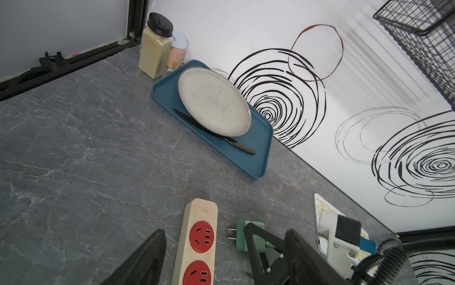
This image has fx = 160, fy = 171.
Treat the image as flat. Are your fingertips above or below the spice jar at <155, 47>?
In the image, the fingertips are below the spice jar at <155, 47>.
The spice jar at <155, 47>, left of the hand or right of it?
That's left.
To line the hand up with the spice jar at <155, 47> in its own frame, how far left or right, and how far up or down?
It's 132 millimeters left and 106 millimeters up.
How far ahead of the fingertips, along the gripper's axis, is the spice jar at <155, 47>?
Around 279 millimeters forward.
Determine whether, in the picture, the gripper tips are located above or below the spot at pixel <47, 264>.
In the picture, the gripper tips are above the spot at pixel <47, 264>.
